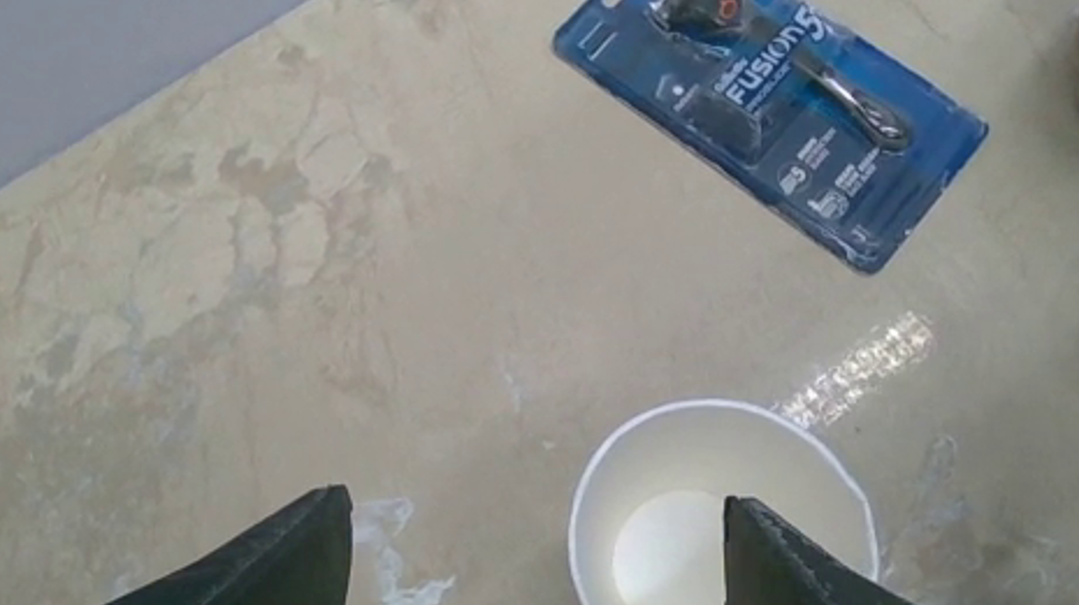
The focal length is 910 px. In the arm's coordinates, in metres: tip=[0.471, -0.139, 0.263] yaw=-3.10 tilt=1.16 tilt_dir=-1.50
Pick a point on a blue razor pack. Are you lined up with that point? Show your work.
Blue razor pack: at (817, 124)
Spot straight below the gripper: (573, 578)
Gap right in the image ≈ 0.112 m
Gap up in the image ≈ 0.225 m
Image right, in the arm's axes = (cos(yaw), sin(yaw)) = (cos(-3.10), sin(-3.10)) = (-0.999, -0.042)
Image up, in the arm's axes = (-sin(yaw), cos(yaw)) = (0.042, -0.999)
Move = gap right × image right + gap up × image up = 0.112 × (-0.999, -0.042) + 0.225 × (0.042, -0.999) = (-0.102, -0.229) m
New position = tip + move = (0.471, -0.139) + (-0.102, -0.229) = (0.369, -0.368) m
Distance to move = √((-0.102)² + (-0.229)²) = 0.251 m
Lined up (within 0.02 m)? 0.251 ≥ 0.02, so no
